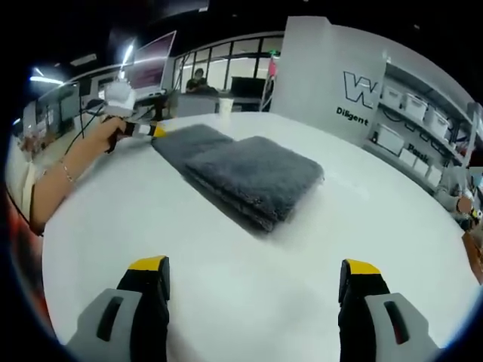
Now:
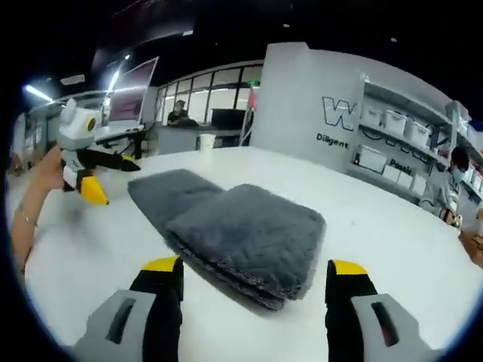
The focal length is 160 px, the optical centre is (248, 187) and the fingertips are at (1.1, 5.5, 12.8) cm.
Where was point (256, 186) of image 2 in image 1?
[267, 139]
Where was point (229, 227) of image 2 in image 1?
[238, 163]
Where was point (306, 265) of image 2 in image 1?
[299, 196]
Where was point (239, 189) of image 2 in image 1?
[251, 140]
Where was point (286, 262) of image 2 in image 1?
[281, 190]
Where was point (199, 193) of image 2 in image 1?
[215, 143]
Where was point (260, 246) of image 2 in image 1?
[261, 177]
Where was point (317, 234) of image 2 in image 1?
[313, 179]
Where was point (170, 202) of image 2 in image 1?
[188, 148]
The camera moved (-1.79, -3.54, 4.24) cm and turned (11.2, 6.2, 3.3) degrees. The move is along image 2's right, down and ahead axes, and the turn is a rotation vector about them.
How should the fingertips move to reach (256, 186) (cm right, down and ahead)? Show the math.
In image 1: (267, 139)
Lens distortion: too large to triangulate
Estimated depth ~ 27.5 cm
Right of the camera = (x - centre x) * depth / focal length = (256 - 248) * 27.5 / 160 = 1.4 cm
Down from the camera = (y - centre y) * depth / focal length = (186 - 187) * 27.5 / 160 = -0.2 cm
Offset = (right, down, depth) - fingertips = (1.4, -0.2, 27.5) - (1.1, 5.5, 12.8) = (0.3, -5.7, 14.7) cm
Would the fingertips close on that exact spot? no
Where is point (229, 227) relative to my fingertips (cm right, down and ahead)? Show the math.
In image 1: (238, 163)
Lens distortion: small
With the camera's turn undone = (238, 163) rotated by (-11.2, -6.2, -3.3) degrees = (220, 195)
Shift in y = 195 - 227 = -32 px
Pixels from centre = 195 - 187 = 8 px
Depth = (focal length * move down - pixels from centre * move ahead) / shift = (160 * (-3.54) - 8 * 4.24) / (-32) = (-566.4 - 33.92) / (-32) = -600.32 / (-32) = 18.8 cm
Right of the camera = (x - centre x) * depth / focal length = (229 - 248) * 18.8 / 160 = -2.2 cm
Down from the camera = (y - centre y) * depth / focal length = (227 - 187) * 18.8 / 160 = 4.7 cm
Offset = (right, down, depth) - fingertips = (-2.2, 4.7, 18.8) - (1.1, 5.5, 12.8) = (-3.3, -0.8, 6.0) cm
Would the fingertips close on that exact spot? no
